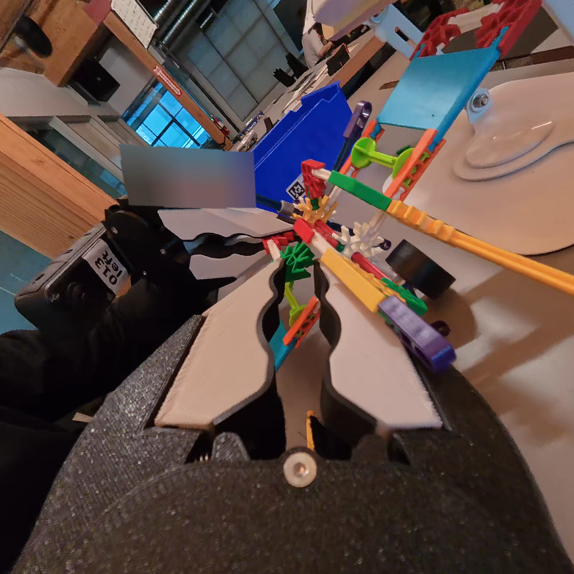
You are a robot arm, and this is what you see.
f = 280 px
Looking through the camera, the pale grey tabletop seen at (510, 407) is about 13.0cm away.
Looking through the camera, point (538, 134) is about 20.7cm away.
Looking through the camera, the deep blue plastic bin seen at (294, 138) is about 42.3cm away.
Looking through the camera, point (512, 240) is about 17.8cm away.
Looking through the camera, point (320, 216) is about 19.2cm away.
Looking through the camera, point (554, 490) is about 10.5cm away.
